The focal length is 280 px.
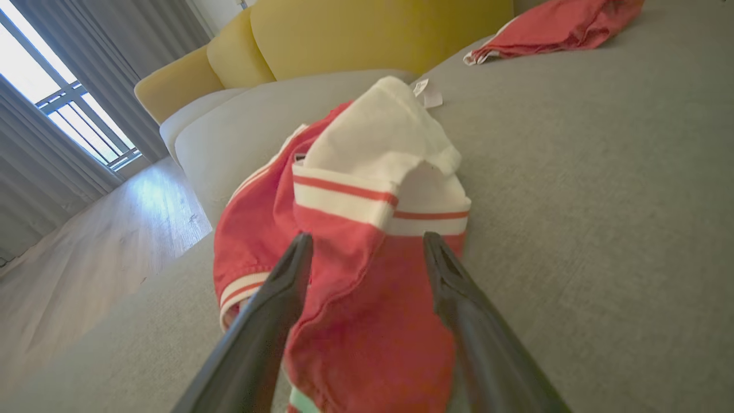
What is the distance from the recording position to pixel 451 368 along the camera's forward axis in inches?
4.61

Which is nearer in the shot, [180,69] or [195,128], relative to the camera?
[195,128]

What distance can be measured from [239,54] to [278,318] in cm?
190.7

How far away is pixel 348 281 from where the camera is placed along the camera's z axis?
102mm

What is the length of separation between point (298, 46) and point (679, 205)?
47.97 inches

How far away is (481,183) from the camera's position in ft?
0.64

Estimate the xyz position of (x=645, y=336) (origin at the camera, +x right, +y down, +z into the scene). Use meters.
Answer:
(0.114, 0.048, 0.109)

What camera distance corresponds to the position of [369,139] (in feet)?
0.52

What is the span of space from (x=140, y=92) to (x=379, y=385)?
2.87 meters

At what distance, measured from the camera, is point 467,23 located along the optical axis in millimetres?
624

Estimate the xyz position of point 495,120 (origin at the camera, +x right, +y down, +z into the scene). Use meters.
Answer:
(0.114, -0.088, 0.248)

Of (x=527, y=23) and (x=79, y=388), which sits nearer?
(x=79, y=388)

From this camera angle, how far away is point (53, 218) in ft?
8.51

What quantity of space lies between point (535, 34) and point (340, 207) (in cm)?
38.0

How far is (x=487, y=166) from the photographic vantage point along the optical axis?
206mm

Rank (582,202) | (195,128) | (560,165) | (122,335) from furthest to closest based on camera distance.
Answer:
1. (195,128)
2. (122,335)
3. (560,165)
4. (582,202)

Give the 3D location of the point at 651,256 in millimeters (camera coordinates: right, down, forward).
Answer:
(135, 18, 128)

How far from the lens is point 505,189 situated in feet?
0.60

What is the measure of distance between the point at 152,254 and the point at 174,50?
2594mm

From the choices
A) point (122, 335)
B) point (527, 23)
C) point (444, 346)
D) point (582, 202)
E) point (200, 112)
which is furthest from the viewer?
point (200, 112)

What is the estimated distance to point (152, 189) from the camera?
2.17 metres

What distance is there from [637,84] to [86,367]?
0.52 m

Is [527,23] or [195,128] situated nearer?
[527,23]
